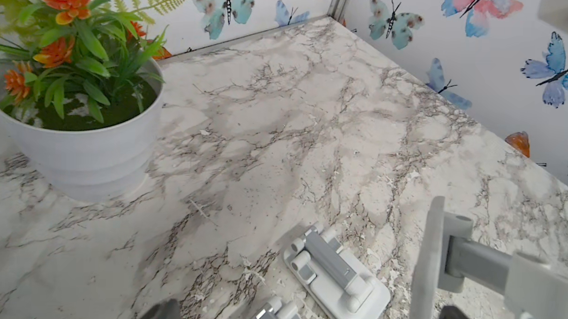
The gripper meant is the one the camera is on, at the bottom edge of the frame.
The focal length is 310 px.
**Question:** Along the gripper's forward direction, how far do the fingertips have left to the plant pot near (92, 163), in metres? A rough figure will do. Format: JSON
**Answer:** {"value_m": 0.16}

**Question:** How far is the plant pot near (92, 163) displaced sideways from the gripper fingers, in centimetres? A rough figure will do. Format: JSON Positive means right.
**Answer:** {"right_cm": -18}

